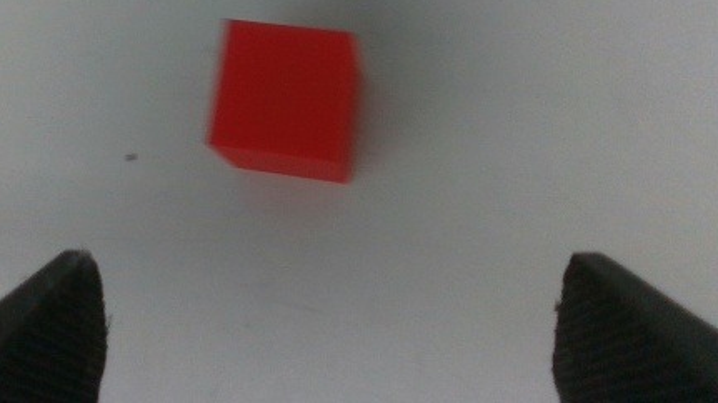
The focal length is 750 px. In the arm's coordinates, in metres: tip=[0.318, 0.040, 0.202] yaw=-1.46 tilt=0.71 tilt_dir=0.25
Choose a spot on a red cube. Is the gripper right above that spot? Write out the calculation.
Red cube: at (282, 122)
Where the gripper would land: (364, 353)
Error right in the image ≈ -0.025 m
Error up in the image ≈ 0.075 m
Image right, in the arm's axes = (cos(yaw), sin(yaw)) = (cos(-1.46), sin(-1.46)) = (0.111, -0.994)
Image up, in the arm's axes = (-sin(yaw), cos(yaw)) = (0.994, 0.111)
Move = error right × image right + error up × image up = -0.025 × (0.111, -0.994) + 0.075 × (0.994, 0.111) = (0.072, 0.033) m
Target = tip + move = (0.318, 0.040) + (0.072, 0.033) = (0.390, 0.073) m
Distance to move = √(0.072² + 0.033²) = 0.079 m
Lined up (within 0.02 m)? 0.079 ≥ 0.02, so no
